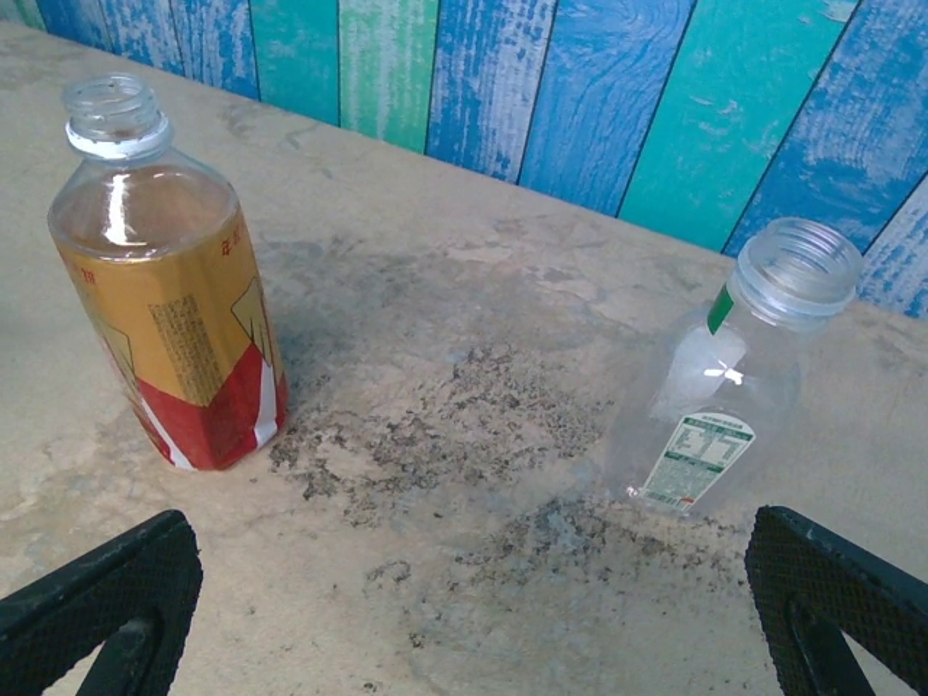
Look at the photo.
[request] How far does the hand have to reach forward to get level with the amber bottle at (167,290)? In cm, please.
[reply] 12.0
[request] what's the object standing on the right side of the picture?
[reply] a clear, empty-looking plastic bottle
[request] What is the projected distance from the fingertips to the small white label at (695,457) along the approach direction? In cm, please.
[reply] 13.7
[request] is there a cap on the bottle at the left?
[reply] No, the bottle at the left has no cap on it.
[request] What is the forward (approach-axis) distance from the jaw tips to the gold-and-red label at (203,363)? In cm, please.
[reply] 13.5
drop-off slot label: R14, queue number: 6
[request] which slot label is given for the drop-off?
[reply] The drop-off slot label is R14.
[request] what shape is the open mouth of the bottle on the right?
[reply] round
